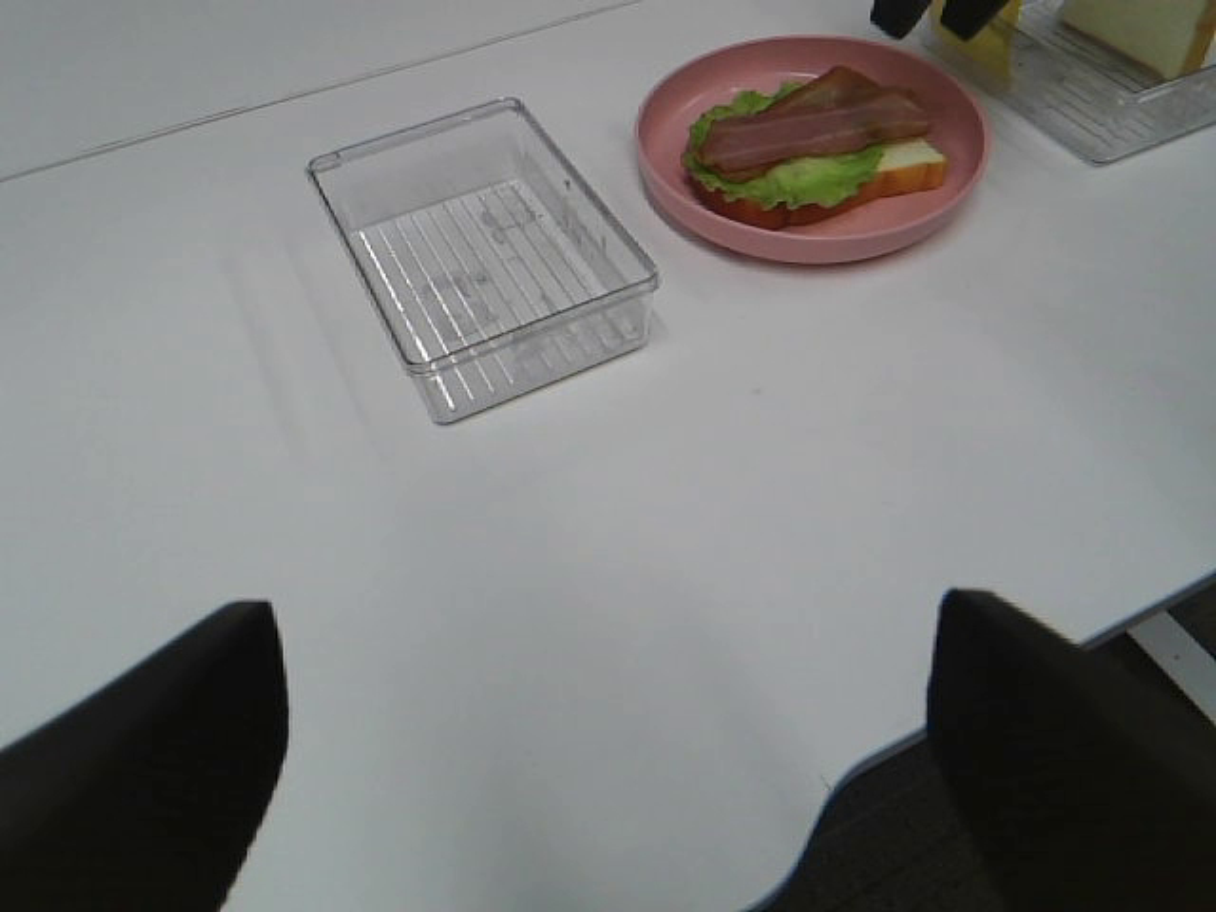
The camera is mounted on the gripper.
**Question:** If the sandwich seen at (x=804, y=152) should be pushed toward the cheese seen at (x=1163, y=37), do the fingers go on its left or right side in the camera image?
**Answer:** left

**Question:** Which of the sandwich or the cheese does not have the other one to its left, from the camera's view?
**Answer:** the sandwich

**Question:** Would the NumPy slice img[:, img.shape[1] // 2:] include the plate seen at (x=880, y=227)?
**Answer:** yes

